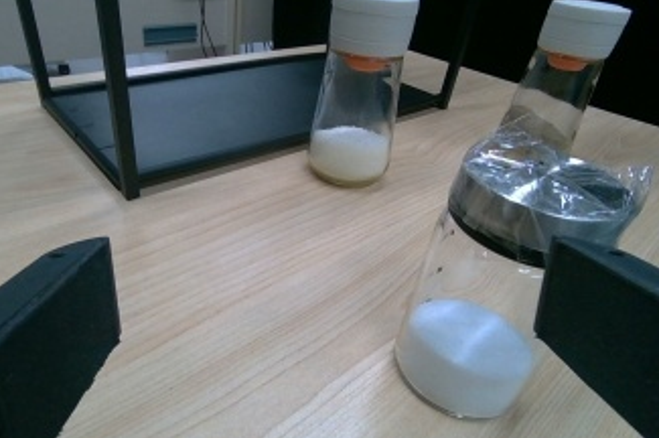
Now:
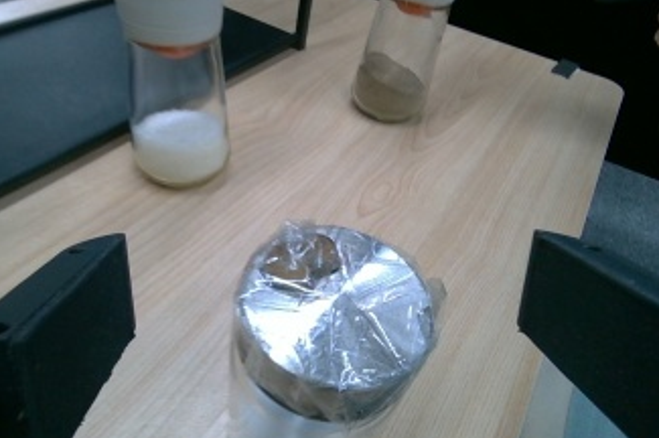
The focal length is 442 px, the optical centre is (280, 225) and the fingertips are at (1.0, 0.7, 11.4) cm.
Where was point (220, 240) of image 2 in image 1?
[378, 225]
